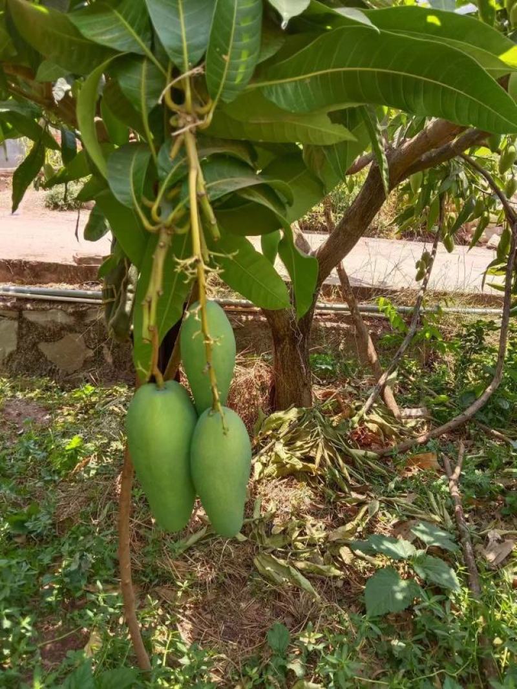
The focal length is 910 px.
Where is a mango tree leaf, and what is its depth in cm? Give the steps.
Pixel: (165, 300)
Edge pixels: (140, 377), (178, 234)
Apparent size = √((178 - 140)² + (377 - 234)²) = 148 px
True size ≈ 15.3 cm
Depth = focal length · true size / apparent size = 910 · 15.3 / 148 = 94.1 cm
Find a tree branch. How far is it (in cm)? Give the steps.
Pixel: (413, 322)
Edge pixels: (362, 417), (443, 198)
Apparent size = √((443 - 362)² + (417 - 198)²) = 233 px
True size ≈ 72.8 cm
Depth = focal length · true size / apparent size = 910 · 72.8 / 233 = 284.3 cm
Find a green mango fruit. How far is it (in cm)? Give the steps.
Pixel: (163, 450)
Edge pixels: (153, 383), (172, 530)
Apparent size = √((172 - 153)² + (530 - 383)²) = 148 px
True size ≈ 14.2 cm
Depth = focal length · true size / apparent size = 910 · 14.2 / 148 = 87.3 cm
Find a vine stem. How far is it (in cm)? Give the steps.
Pixel: (201, 263)
Edge pixels: (189, 131), (224, 426)
Apparent size = √((224 - 189)² + (426 - 131)²) = 297 px
True size ≈ 26.1 cm
Depth = focal length · true size / apparent size = 910 · 26.1 / 297 = 80.0 cm
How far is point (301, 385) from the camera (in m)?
2.72
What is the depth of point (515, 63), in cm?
88.7
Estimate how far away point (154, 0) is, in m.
0.84
